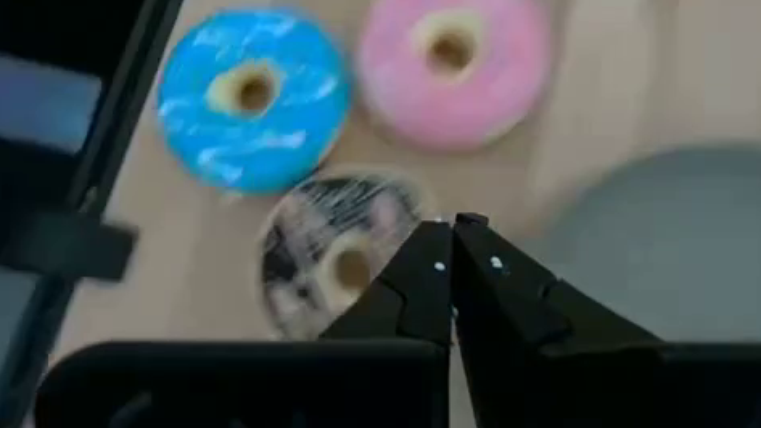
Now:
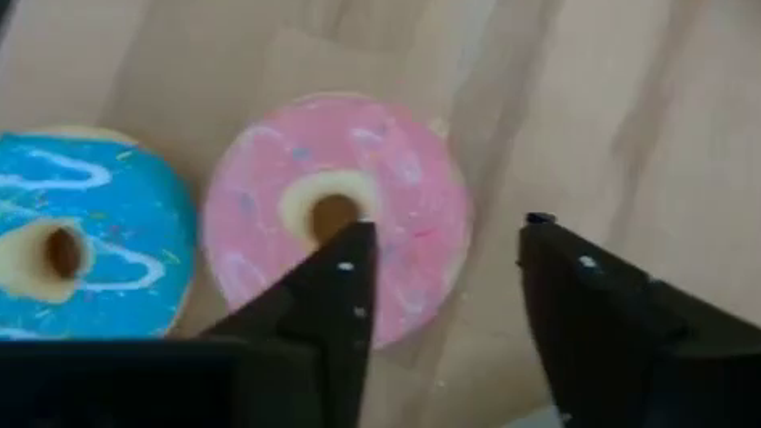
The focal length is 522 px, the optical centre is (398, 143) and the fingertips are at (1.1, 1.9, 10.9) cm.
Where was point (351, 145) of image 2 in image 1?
out of view
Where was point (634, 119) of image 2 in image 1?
out of view
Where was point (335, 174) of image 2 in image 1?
[450, 11]
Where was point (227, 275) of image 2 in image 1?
[379, 82]
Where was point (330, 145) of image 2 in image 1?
out of view
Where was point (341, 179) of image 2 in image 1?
[454, 15]
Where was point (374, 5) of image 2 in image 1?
out of view
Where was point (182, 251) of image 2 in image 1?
[343, 77]
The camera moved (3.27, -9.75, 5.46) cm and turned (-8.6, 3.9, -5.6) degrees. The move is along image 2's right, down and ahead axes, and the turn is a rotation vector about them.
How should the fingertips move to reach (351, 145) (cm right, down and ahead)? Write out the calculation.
In image 1: out of view, so can't triangulate
Depth by eye ≈ 15.6 cm
Right of the camera = (x − centre x) × depth / focal length = (351 − 398) × 15.6 / 522 = -1.4 cm
Down from the camera = (y − centre y) × depth / focal length = (145 − 143) × 15.6 / 522 = 0.1 cm
Offset = (right, down, depth) − fingertips = (-1.4, 0.1, 15.6) − (1.1, 1.9, 10.9) = (-2.5, -1.8, 4.7) cm
Between the fingers? no
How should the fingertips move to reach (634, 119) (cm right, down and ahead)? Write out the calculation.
In image 1: out of view, so can't triangulate
Depth by eye ≈ 18.8 cm
Right of the camera = (x − centre x) × depth / focal length = (634 − 398) × 18.8 / 522 = 8.5 cm
Down from the camera = (y − centre y) × depth / focal length = (119 − 143) × 18.8 / 522 = -0.9 cm
Offset = (right, down, depth) − fingertips = (8.5, -0.9, 18.8) − (1.1, 1.9, 10.9) = (7.4, -2.8, 7.9) cm
Between the fingers? no
